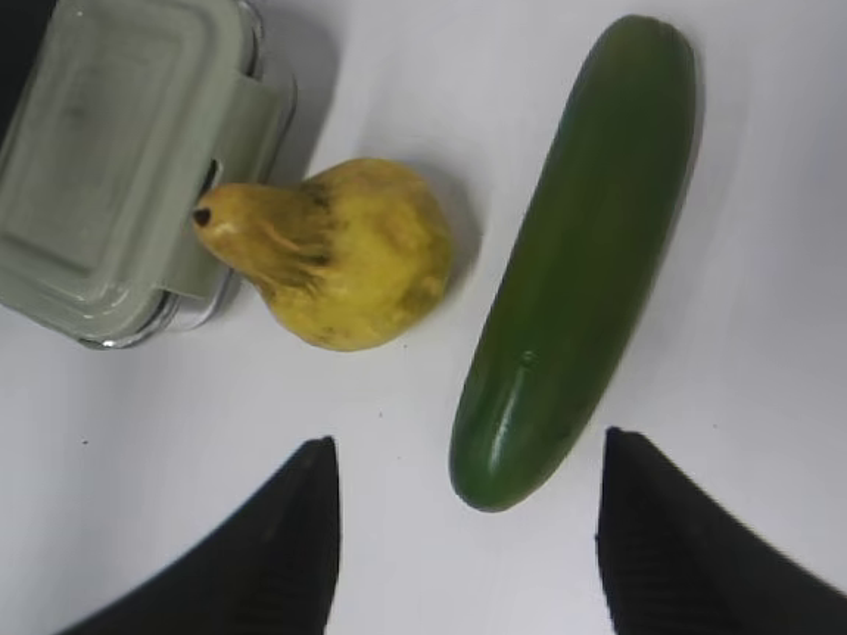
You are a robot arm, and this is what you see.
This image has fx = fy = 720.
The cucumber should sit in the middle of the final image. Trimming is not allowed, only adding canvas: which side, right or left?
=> Right
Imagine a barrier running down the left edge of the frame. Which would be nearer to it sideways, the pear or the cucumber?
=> The pear
